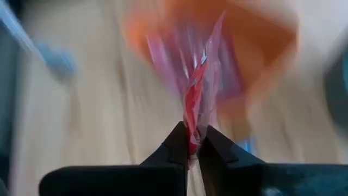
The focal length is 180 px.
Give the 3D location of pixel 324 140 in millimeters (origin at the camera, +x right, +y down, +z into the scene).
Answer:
(186, 54, 223)

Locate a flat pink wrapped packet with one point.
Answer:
[197, 93]

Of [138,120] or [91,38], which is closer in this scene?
[138,120]

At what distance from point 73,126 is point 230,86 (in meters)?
0.271

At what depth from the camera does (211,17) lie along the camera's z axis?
0.864ft

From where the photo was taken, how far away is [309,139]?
0.744ft

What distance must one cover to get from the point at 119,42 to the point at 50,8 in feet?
0.787

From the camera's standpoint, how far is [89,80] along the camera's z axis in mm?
331

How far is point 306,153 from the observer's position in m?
0.222

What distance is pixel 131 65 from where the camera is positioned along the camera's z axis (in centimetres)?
32.2

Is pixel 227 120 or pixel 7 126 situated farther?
pixel 7 126

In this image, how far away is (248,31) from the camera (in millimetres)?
241

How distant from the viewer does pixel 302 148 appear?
22.5 cm

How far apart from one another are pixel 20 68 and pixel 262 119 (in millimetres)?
489

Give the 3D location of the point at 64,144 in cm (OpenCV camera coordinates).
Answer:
(-19.3, 7.8, 29.9)

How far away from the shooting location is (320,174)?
3.4 cm

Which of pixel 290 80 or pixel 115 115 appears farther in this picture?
pixel 115 115

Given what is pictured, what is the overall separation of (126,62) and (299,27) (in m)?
0.295
